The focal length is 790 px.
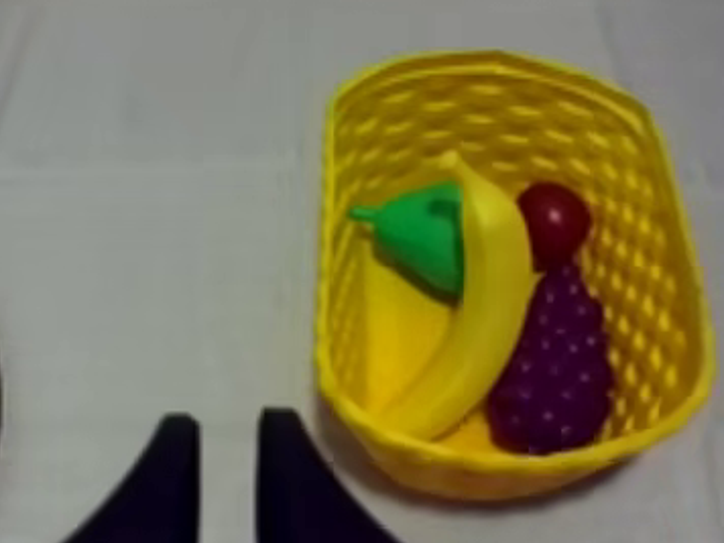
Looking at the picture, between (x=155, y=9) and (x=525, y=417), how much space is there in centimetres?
40.5

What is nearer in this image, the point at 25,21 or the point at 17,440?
the point at 17,440

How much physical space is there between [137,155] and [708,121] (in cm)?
40.2

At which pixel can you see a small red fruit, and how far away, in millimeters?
(556, 218), 426 millimeters

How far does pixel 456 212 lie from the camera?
0.399 m

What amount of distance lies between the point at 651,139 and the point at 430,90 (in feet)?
0.394

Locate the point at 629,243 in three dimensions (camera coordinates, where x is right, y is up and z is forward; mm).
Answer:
(144, 15, 408)

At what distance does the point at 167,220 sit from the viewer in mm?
464

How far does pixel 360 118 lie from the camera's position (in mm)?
405

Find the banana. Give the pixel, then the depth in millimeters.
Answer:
(480, 314), 370 millimeters

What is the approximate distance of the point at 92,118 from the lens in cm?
50.4

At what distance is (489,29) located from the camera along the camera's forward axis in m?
0.566

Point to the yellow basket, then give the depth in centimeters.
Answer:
(651, 182), 39.1 centimeters

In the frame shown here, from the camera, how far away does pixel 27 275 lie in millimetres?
439

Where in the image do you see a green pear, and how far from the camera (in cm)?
[426,238], 40.6 cm

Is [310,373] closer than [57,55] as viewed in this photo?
Yes

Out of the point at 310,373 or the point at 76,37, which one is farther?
the point at 76,37

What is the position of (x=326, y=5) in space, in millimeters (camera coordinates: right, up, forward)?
(-24, 199, 569)

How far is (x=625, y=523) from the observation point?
1.247 feet

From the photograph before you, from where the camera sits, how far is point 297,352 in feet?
1.388

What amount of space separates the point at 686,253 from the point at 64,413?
0.324 m
